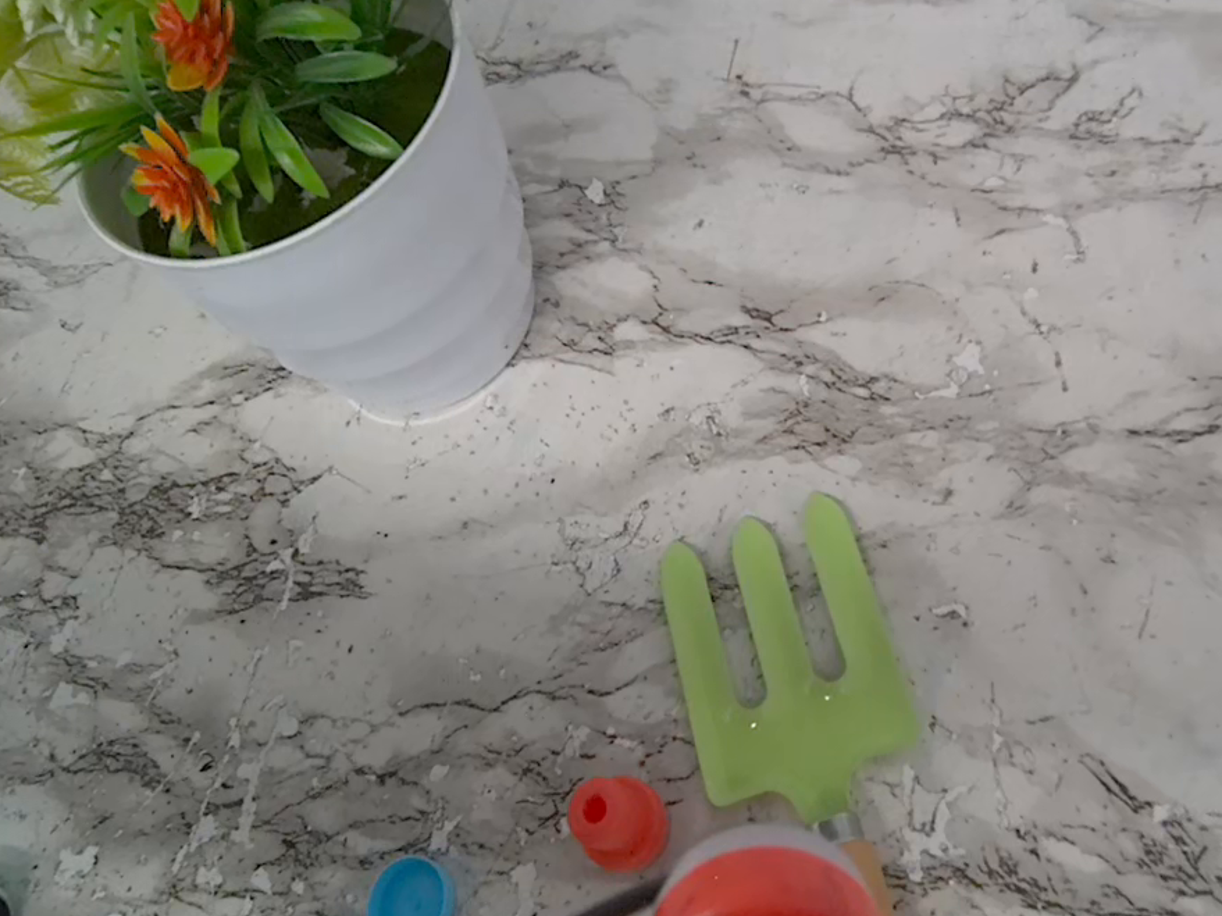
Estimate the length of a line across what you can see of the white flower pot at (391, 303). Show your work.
Real span ~ 10.4 cm
Edge pixels: (212, 317), (509, 166)
Span in pixels = sqrt((509 - 212)**2 + (317 - 166)**2) = 333 px
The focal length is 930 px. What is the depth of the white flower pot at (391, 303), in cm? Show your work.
Distance from the camera = focal length * real span / span in pixels = 930 * 10.4 / 333 = 29.0 cm
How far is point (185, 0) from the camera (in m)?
0.216
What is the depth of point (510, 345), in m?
0.369
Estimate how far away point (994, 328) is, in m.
0.348
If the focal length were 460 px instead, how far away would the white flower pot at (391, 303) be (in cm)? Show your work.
Distance from the camera = focal length * real span / span in pixels = 460 * 10.4 / 333 = 14.4 cm
